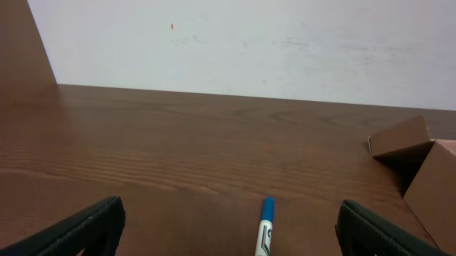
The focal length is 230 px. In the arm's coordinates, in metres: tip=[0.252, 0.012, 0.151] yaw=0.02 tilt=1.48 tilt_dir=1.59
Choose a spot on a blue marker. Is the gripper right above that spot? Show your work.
Blue marker: pixel (265, 232)
Where the gripper would land: below the picture
Error right in the picture ≈ 0.046 m
Error up in the picture ≈ 0.097 m
Picture right, in the arm's axes = (cos(yaw), sin(yaw)) = (cos(0.02), sin(0.02)) = (1.000, 0.020)
Picture up, in the arm's axes = (-sin(yaw), cos(yaw)) = (-0.020, 1.000)
Move = error right × picture right + error up × picture up = 0.046 × (1.000, 0.020) + 0.097 × (-0.020, 1.000) = (0.044, 0.098) m
Target = tip + move = (0.252, 0.012) + (0.044, 0.098) = (0.296, 0.110) m
Length of the move = √(0.044² + 0.098²) = 0.107 m
Lined up (within 0.02 m)? 0.107 ≥ 0.02, so no
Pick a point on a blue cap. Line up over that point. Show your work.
Blue cap: pixel (268, 202)
Where the gripper would land: below the picture
Error right in the picture ≈ 0.057 m
Error up in the picture ≈ 0.147 m
Picture right, in the arm's axes = (cos(yaw), sin(yaw)) = (cos(0.02), sin(0.02)) = (1.000, 0.020)
Picture up, in the arm's axes = (-sin(yaw), cos(yaw)) = (-0.020, 1.000)
Move = error right × picture right + error up × picture up = 0.057 × (1.000, 0.020) + 0.147 × (-0.020, 1.000) = (0.054, 0.148) m
Target = tip + move = (0.252, 0.012) + (0.054, 0.148) = (0.306, 0.160) m
Length of the move = √(0.054² + 0.148²) = 0.158 m
Lined up before the move (within 0.02 m)? 0.158 ≥ 0.02, so no
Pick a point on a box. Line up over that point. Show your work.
Box: pixel (404, 139)
Where the gripper would land: below the picture
Error right in the picture ≈ 0.252 m
Error up in the picture ≈ 0.208 m
Picture right, in the arm's axes = (cos(yaw), sin(yaw)) = (cos(0.02), sin(0.02)) = (1.000, 0.020)
Picture up, in the arm's axes = (-sin(yaw), cos(yaw)) = (-0.020, 1.000)
Move = error right × picture right + error up × picture up = 0.252 × (1.000, 0.020) + 0.208 × (-0.020, 1.000) = (0.248, 0.213) m
Target = tip + move = (0.252, 0.012) + (0.248, 0.213) = (0.500, 0.225) m
Length of the move = √(0.248² + 0.213²) = 0.327 m
Lined up before the move (within 0.02 m)? 0.327 ≥ 0.02, so no
